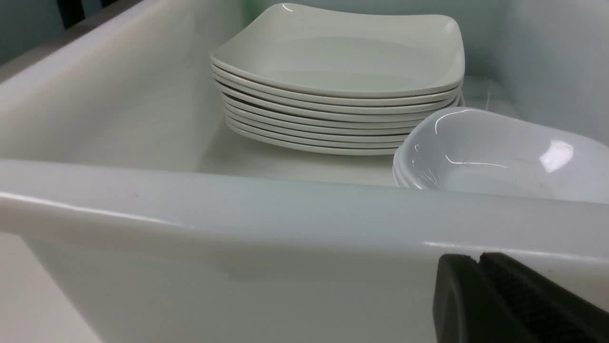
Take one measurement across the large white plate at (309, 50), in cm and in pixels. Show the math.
Real size ≈ 23.1 cm
Opposite edges: (225, 43), (464, 61)
Size in the image = √((464 - 225)² + (61 - 43)²) = 240 px
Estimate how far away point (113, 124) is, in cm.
28.1
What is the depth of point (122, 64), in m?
0.290
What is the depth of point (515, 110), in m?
0.505
